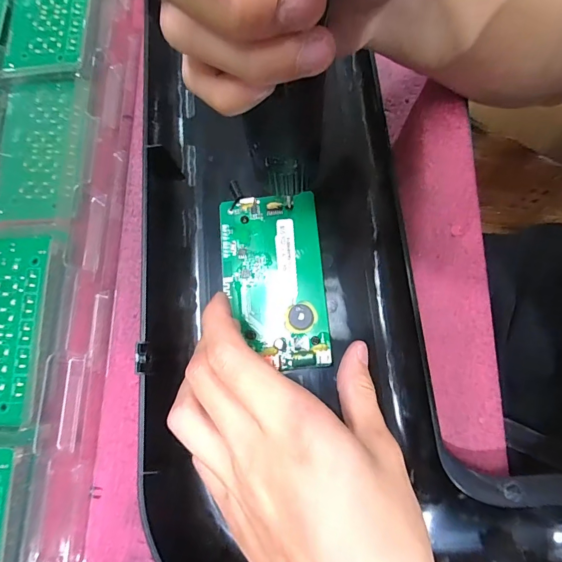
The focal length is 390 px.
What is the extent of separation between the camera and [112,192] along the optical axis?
0.883 feet

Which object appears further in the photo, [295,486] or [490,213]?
[490,213]

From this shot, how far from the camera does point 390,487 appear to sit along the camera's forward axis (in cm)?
14.8

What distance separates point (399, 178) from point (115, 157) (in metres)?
0.194

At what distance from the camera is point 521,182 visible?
2.041 feet

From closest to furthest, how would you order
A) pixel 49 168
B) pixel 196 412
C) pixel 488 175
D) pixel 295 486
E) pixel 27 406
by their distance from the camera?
pixel 295 486 < pixel 196 412 < pixel 27 406 < pixel 49 168 < pixel 488 175

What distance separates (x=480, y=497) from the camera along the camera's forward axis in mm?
184

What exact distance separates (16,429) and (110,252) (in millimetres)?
113

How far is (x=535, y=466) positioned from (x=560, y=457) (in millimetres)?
21

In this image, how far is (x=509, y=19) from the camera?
206 mm

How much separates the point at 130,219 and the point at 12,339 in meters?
0.099

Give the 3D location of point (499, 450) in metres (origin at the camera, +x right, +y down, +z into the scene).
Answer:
(0.115, 0.089, 0.205)

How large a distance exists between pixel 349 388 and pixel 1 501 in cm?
18.6

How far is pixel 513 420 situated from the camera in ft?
1.165

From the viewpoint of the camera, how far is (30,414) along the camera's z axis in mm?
213

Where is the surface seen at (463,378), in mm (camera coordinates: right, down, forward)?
(101, 54, 216)

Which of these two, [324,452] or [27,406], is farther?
[27,406]

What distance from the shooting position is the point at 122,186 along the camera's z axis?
270 mm

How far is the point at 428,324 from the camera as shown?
8.86 inches

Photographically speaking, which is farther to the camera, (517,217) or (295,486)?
(517,217)

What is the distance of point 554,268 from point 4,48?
493mm

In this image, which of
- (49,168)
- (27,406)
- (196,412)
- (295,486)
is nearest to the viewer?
(295,486)

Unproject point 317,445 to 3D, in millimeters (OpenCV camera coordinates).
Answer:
(13, 60, 143)
